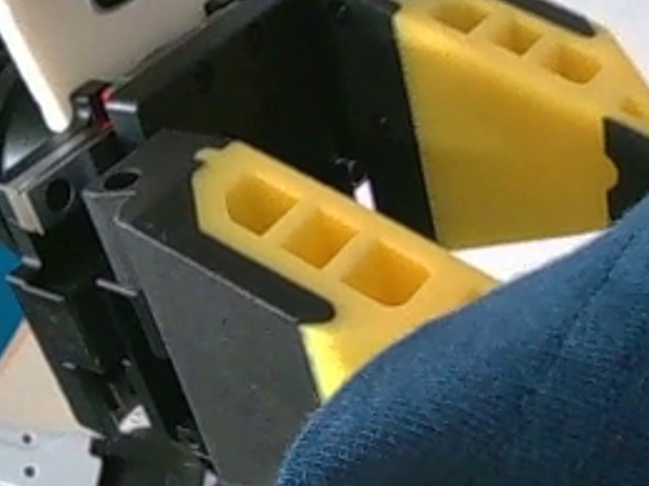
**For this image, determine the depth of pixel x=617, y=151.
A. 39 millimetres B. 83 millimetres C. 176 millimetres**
C

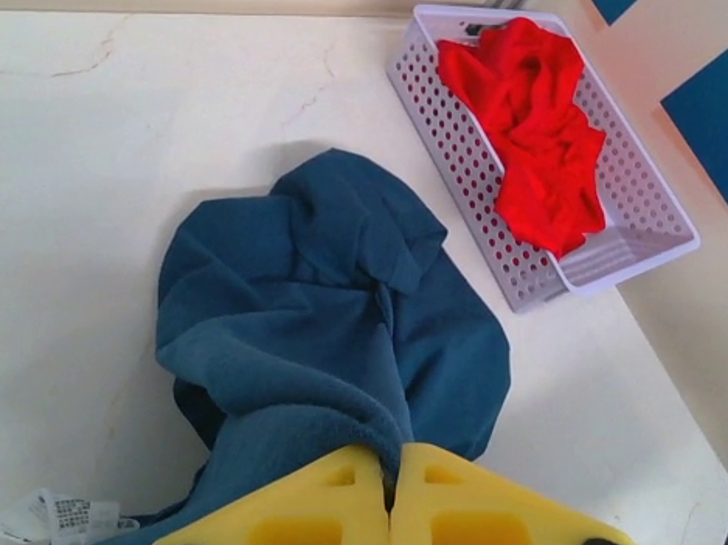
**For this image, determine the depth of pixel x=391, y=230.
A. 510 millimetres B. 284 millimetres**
A

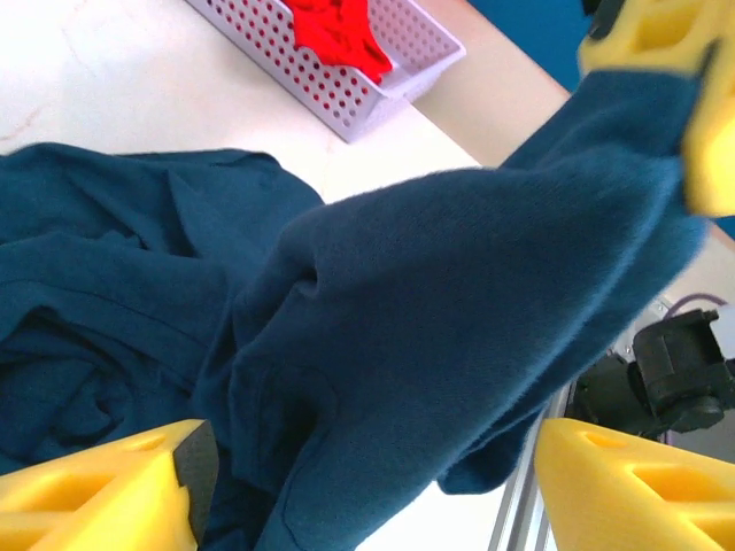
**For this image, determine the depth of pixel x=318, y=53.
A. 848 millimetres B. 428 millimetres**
B

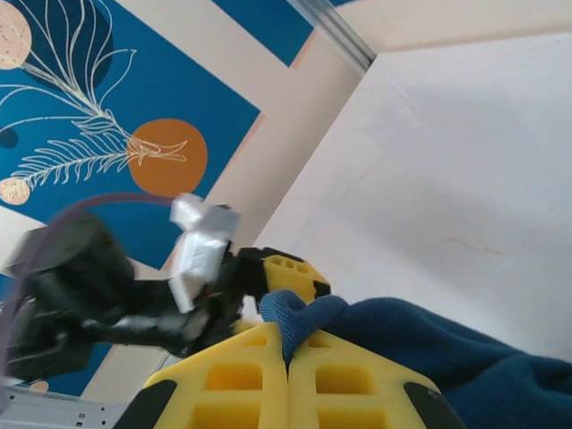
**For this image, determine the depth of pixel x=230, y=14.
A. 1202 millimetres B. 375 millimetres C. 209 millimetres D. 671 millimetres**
D

